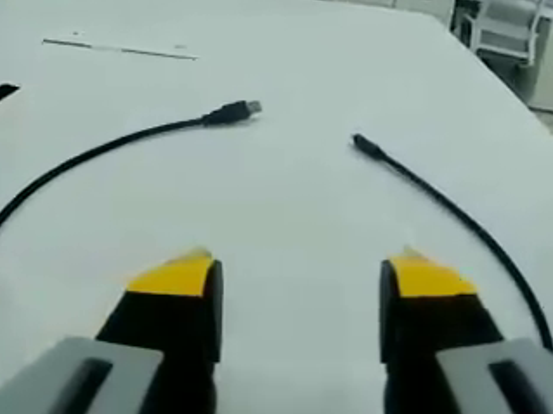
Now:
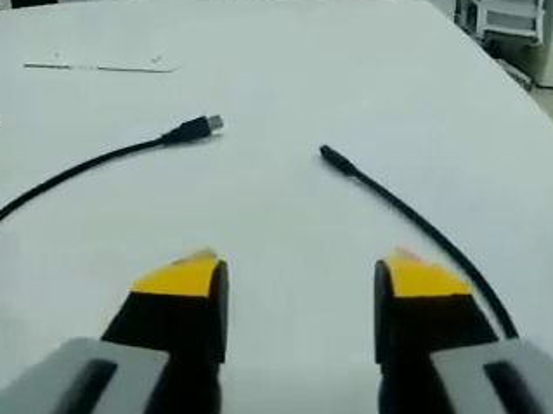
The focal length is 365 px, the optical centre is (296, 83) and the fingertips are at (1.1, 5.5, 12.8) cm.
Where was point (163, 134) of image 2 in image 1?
[204, 114]
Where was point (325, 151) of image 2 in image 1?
[357, 140]
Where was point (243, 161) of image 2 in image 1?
[275, 149]
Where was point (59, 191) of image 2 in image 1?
[96, 164]
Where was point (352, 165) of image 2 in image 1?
[384, 153]
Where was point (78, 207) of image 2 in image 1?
[114, 183]
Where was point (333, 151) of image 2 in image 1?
[366, 140]
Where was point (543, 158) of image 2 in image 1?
[543, 164]
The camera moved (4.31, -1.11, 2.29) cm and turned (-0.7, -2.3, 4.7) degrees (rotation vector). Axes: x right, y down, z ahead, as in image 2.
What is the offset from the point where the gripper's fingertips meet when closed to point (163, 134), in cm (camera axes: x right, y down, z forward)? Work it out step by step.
In image 1: (204, 114)
Lens distortion: too large to triangulate
Depth by eye ≈ 28.6 cm
Right of the camera ≈ -11.0 cm
Down from the camera ≈ 4.2 cm
From the fingertips = (right, down, depth) - fingertips = (-11.0, 4.2, 28.6) - (1.1, 5.5, 12.8) = (-12.1, -1.3, 15.8) cm
Between the fingers? no
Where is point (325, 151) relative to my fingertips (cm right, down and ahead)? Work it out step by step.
In image 1: (357, 140)
Lens distortion: small
Corrected for the turn = (357, 140) rotated by (0.7, 2.3, -4.7) degrees = (376, 130)
Shift in x = 376 - 325 = 51 px
Pixels from centre = 376 - 296 = 80 px
Depth = (focal length × move right - pixels from centre × move ahead) / shift = (365 × 4.31 - 80 × 2.29) / 51 = (1573.15 - 183.2) / 51 = 1389.95 / 51 = 27.3 cm
Right of the camera = (x - centre x) × depth / focal length = (325 - 296) × 27.3 / 365 = 2.2 cm
Down from the camera = (y - centre y) × depth / focal length = (151 - 83) × 27.3 / 365 = 5.1 cm
From the fingertips = (right, down, depth) - fingertips = (2.2, 5.1, 27.3) - (1.1, 5.5, 12.8) = (1.1, -0.4, 14.5) cm
Between the fingers? no
